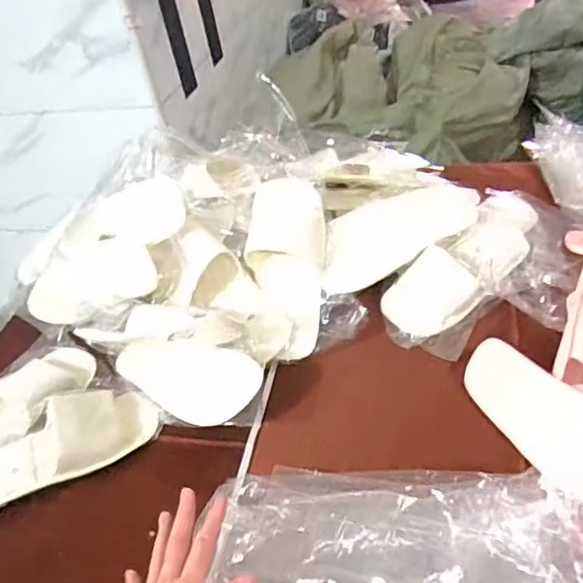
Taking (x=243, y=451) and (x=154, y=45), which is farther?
(x=154, y=45)

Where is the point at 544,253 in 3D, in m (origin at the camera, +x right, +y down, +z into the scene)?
(0.372, -0.056, 0.812)

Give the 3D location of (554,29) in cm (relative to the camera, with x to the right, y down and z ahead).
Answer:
(94.1, -93.4, 200.0)

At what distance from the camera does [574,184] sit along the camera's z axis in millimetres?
866

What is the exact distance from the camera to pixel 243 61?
7.805ft

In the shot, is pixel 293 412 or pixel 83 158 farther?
pixel 83 158

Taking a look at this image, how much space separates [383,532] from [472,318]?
340 millimetres

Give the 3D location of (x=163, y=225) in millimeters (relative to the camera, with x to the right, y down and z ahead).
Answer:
(-171, -88, 765)

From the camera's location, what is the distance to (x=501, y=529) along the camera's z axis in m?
0.509

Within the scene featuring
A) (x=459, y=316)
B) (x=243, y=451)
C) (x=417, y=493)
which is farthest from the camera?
(x=459, y=316)

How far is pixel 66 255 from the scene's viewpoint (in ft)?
2.734

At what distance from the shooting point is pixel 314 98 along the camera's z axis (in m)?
1.903

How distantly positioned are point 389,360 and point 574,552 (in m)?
0.303

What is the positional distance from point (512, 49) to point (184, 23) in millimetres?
1165

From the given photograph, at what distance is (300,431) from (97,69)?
47.37 inches

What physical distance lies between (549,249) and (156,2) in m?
1.227

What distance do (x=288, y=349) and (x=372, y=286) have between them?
153 millimetres

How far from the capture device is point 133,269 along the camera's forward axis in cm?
83.3

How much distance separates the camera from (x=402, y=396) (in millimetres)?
688

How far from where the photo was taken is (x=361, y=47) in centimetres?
203.2

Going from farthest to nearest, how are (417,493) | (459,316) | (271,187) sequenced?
(271,187) > (459,316) > (417,493)

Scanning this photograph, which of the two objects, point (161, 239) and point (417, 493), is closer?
point (417, 493)

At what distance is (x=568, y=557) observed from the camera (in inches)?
18.80
